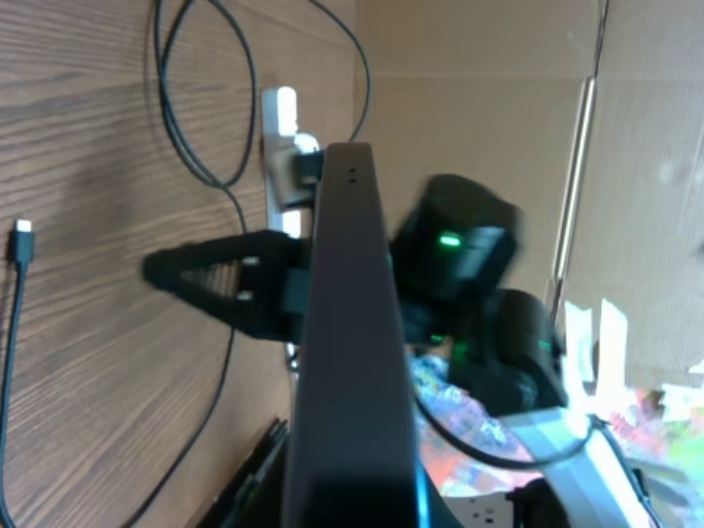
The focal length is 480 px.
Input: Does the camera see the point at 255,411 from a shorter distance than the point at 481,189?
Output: No
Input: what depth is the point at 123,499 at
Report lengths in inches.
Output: Approximately 16.9 in.
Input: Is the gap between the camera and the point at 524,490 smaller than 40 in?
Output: Yes
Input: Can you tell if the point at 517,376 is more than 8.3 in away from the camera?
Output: Yes
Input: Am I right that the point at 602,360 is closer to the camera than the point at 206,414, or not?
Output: No
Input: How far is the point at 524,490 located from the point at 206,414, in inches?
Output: Approximately 14.0 in.
